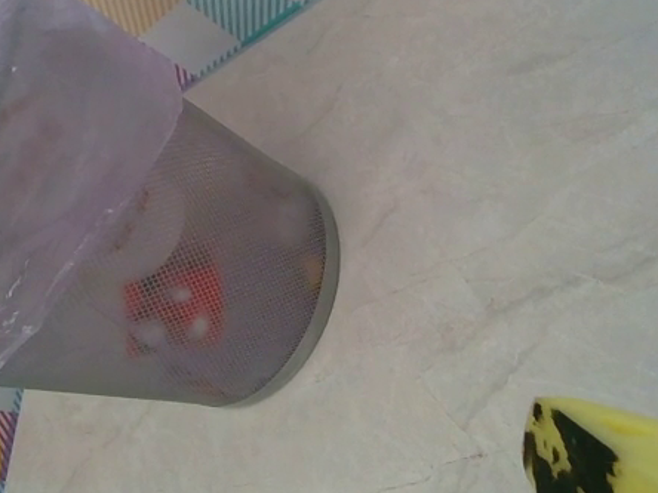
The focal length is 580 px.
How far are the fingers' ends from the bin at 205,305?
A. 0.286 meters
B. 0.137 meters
A
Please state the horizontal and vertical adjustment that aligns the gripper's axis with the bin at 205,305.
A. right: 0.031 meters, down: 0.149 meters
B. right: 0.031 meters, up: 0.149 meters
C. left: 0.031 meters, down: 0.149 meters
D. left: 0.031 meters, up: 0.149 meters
C
